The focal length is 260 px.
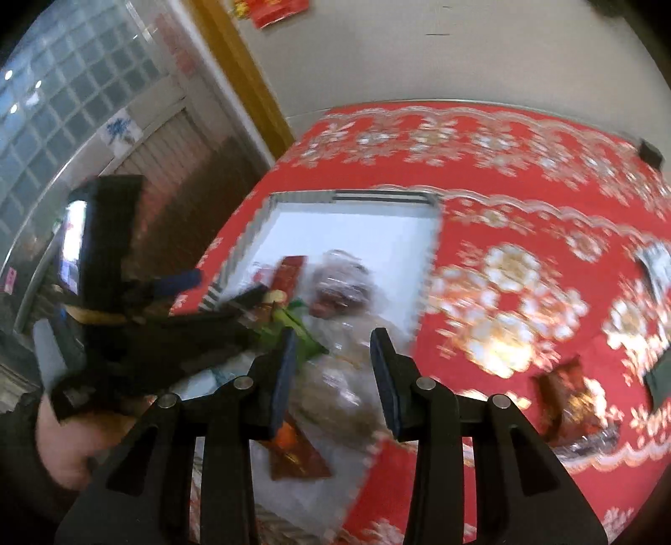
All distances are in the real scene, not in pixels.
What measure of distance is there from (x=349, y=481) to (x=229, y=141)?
714 mm

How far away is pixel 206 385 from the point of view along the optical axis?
239 mm

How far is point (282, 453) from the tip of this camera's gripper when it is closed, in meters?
0.10

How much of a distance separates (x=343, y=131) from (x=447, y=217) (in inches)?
12.29

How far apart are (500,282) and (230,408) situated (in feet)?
0.76

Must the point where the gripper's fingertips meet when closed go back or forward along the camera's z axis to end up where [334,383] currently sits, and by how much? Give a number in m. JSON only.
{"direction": "forward", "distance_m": 0.038}

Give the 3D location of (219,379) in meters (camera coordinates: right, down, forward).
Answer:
(-0.106, 0.099, 0.213)

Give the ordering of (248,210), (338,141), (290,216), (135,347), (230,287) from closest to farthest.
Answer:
(135,347) < (230,287) < (290,216) < (248,210) < (338,141)

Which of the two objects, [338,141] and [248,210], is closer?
[248,210]

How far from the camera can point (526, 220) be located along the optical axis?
0.728ft

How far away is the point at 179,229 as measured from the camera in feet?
1.68

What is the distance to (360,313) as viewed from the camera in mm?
196

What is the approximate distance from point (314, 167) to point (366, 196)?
0.561ft

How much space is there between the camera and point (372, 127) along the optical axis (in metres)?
0.43

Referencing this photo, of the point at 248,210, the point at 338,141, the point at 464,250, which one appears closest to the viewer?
the point at 464,250

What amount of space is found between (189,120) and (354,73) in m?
0.40

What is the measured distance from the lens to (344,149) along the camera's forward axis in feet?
1.34

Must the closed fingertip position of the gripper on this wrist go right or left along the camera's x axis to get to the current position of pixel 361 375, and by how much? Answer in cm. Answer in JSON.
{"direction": "right", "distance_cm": 2.0}

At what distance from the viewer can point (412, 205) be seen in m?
0.26

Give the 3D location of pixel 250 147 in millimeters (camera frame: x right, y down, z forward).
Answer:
(-226, -352, 630)

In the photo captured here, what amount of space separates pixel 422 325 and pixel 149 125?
0.60 m

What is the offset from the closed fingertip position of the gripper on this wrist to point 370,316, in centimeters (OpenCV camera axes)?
(2.8, -0.4, 6.8)

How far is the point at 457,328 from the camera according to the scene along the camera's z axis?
0.20 meters

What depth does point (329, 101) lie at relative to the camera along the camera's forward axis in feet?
1.83

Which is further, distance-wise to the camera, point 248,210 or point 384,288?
point 248,210

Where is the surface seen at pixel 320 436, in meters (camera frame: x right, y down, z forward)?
(-0.010, 0.132, 0.181)

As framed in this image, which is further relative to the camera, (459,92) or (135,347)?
(459,92)
